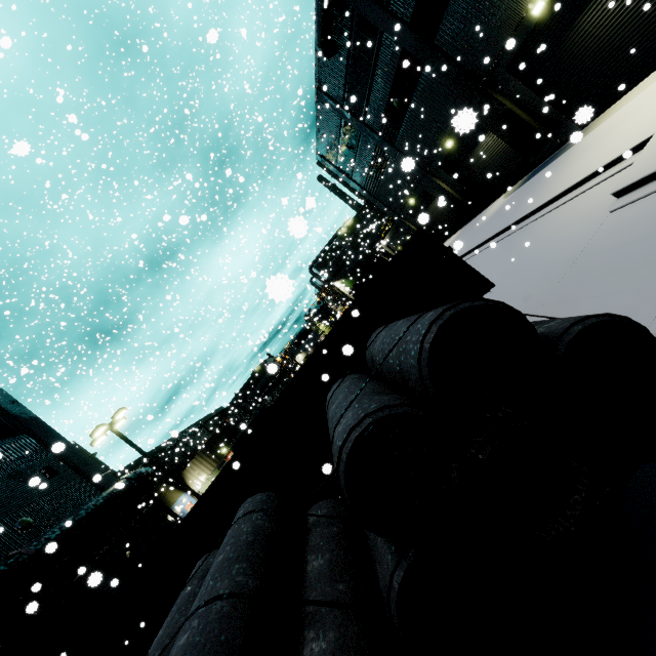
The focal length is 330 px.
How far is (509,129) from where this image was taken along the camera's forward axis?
1686 centimetres

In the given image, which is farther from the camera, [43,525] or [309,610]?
[43,525]

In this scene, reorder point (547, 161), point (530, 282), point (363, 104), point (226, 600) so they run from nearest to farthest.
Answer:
point (226, 600), point (530, 282), point (547, 161), point (363, 104)

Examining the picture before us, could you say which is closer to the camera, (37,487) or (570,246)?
(570,246)

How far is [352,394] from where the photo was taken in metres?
3.02

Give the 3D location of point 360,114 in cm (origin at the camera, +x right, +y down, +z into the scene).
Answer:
(231, -1530, 2348)

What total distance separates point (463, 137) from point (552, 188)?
370 inches

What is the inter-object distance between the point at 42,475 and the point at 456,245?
16.7 meters

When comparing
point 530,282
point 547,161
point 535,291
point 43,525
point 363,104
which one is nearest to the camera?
point 535,291

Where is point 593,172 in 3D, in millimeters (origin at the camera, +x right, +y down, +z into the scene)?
(8090, -4723, 9977)

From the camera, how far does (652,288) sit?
520cm

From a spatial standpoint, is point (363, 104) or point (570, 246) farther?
point (363, 104)

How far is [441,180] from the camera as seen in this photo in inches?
929

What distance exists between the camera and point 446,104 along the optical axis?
18031 millimetres

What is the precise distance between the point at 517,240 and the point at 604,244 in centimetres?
595

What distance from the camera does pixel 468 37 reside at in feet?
47.5

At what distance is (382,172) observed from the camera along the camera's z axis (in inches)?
1083

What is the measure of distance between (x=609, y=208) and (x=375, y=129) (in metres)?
19.4

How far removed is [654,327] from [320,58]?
24708 mm

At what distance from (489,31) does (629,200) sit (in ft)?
37.6

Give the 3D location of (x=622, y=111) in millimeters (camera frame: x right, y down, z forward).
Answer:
(10297, -7575, 11461)

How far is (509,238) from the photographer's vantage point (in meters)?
13.9

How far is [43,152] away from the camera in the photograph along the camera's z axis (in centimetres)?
966
